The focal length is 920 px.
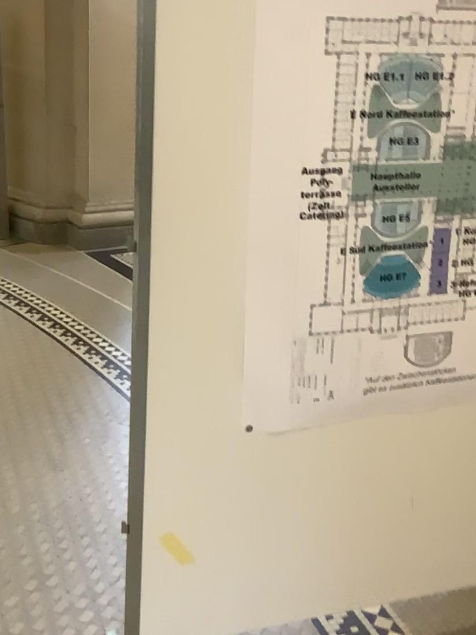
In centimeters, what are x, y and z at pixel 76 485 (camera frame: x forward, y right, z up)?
(297, -51, -53)

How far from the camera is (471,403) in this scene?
214cm

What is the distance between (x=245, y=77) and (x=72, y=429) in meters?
1.96

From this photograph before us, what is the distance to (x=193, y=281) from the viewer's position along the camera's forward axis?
5.90 ft

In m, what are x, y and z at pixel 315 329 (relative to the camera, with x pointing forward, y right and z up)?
(1.92, 0.16, -0.02)

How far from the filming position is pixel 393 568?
2.23m

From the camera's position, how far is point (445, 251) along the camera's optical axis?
6.47 feet

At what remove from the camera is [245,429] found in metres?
1.95

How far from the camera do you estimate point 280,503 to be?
6.72 feet

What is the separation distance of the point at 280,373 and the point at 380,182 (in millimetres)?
445

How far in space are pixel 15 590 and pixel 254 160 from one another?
1.36 metres

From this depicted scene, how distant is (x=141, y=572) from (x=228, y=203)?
805 mm

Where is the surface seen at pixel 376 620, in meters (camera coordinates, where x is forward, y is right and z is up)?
(2.37, 0.35, -0.77)

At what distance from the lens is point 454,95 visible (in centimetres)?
185

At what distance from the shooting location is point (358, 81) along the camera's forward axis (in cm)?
178

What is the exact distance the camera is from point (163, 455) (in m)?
1.90
